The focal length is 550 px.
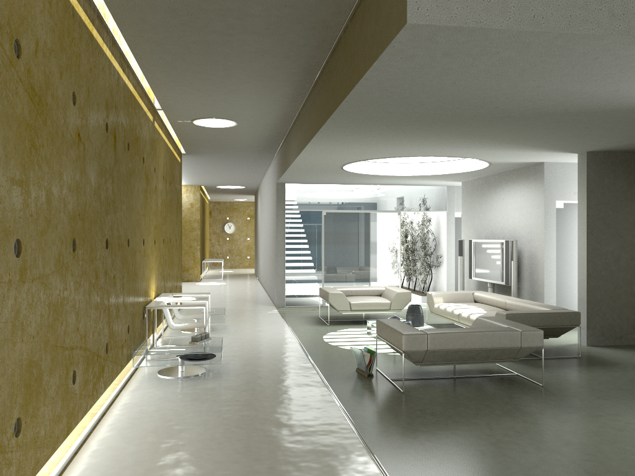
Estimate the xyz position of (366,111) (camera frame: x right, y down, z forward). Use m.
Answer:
(0.47, -1.20, 5.20)

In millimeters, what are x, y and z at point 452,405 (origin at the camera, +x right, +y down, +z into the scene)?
(1217, 1501, 4940)

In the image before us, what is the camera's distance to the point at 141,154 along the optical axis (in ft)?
21.4

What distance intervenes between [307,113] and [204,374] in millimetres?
3466

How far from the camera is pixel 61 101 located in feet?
11.3

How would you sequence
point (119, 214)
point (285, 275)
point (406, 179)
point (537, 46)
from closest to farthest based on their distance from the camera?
point (537, 46) → point (119, 214) → point (406, 179) → point (285, 275)

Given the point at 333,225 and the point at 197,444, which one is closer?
the point at 197,444

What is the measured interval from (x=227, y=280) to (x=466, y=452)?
1614 cm

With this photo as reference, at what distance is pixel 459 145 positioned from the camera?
23.3ft

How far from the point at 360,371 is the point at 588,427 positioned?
2.42 meters

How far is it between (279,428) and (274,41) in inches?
133

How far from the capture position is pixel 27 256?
9.48 ft

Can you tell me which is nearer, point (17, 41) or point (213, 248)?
point (17, 41)

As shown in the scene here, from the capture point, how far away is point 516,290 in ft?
29.3

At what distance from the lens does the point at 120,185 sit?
5314mm

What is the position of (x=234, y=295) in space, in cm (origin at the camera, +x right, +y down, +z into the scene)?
(-218, 150, 1439)

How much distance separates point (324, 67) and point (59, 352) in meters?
3.82

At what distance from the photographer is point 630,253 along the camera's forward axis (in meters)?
7.73

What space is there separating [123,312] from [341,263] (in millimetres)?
7170

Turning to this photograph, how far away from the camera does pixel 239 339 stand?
8095 millimetres

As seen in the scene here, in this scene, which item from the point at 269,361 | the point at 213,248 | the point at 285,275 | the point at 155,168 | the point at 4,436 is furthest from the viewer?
the point at 213,248

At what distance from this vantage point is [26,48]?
2.87 meters
